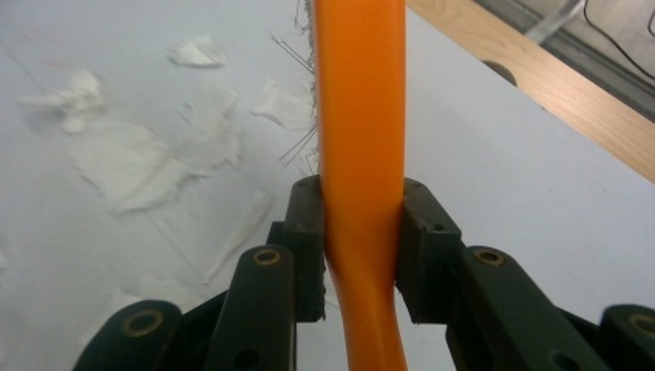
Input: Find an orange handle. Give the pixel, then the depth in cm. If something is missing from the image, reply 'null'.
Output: (363, 139), 8 cm
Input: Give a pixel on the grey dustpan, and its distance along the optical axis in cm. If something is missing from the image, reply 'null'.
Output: null
